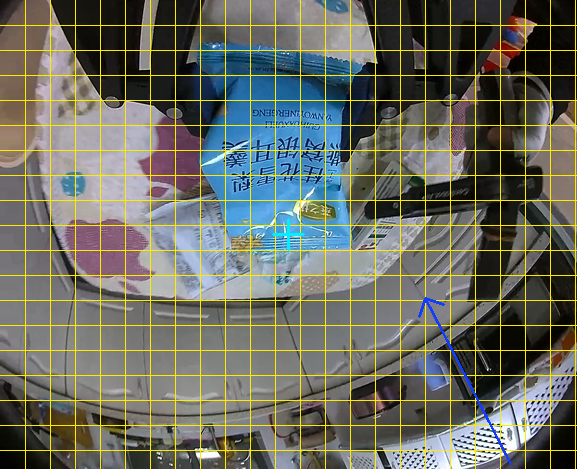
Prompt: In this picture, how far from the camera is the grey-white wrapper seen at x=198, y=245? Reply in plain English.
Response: Roughly 7.5 inches.

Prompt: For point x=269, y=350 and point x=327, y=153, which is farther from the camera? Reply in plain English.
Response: That's point x=269, y=350.

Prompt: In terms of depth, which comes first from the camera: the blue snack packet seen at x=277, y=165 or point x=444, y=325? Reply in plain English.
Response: The blue snack packet seen at x=277, y=165 is closest.

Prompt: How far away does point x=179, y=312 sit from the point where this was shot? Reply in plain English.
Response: About 42.8 inches.

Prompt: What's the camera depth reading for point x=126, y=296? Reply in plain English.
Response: I'd estimate 38.2 inches.

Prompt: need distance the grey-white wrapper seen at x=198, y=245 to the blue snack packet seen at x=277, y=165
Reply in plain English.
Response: Close to 5.1 inches.

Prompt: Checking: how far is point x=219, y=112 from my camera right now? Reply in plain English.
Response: The camera is 3.2 inches from point x=219, y=112.

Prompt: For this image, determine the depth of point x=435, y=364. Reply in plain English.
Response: 27.6 inches.

